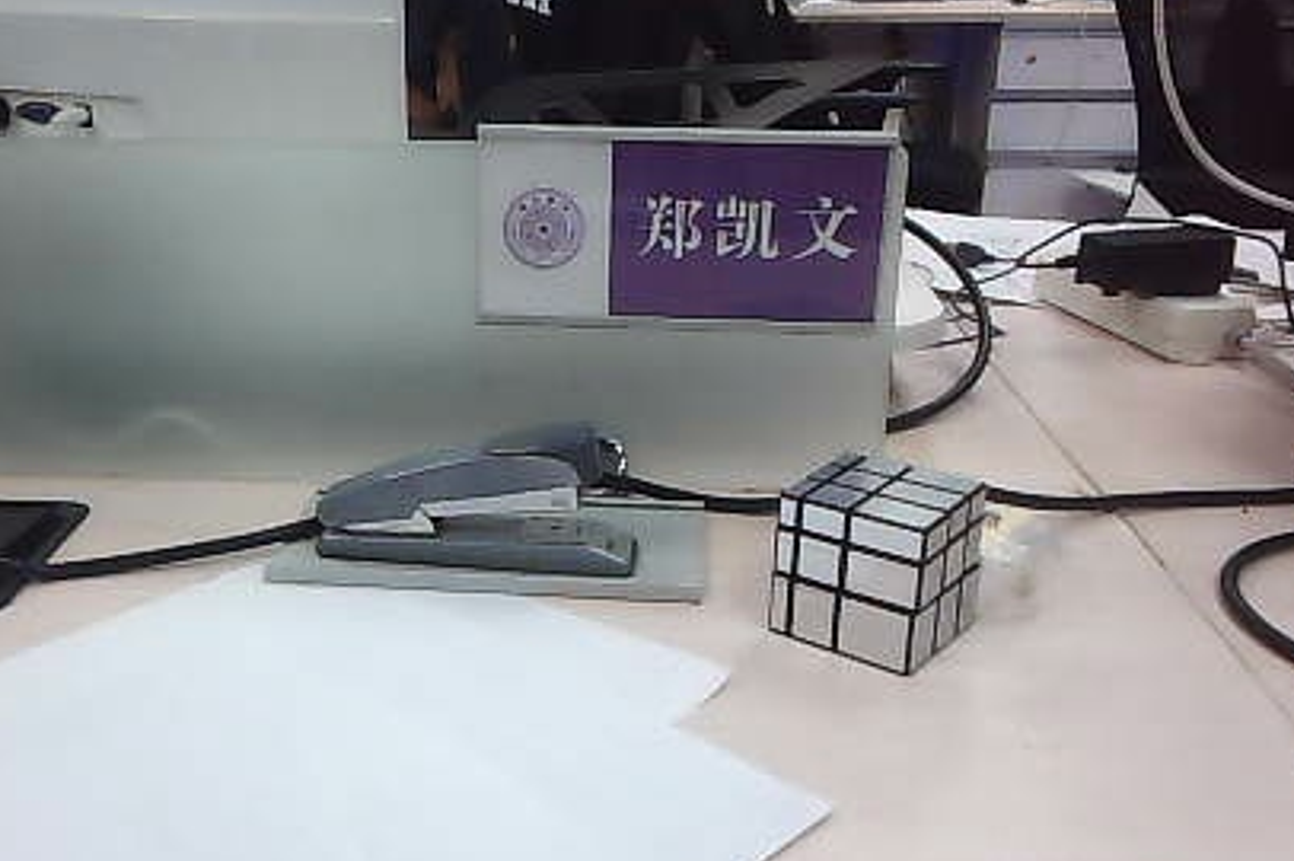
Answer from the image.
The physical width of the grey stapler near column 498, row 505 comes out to 1.9 in.
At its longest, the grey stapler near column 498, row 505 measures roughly 4.3 in.
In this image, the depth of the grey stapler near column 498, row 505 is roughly 23.7 in.
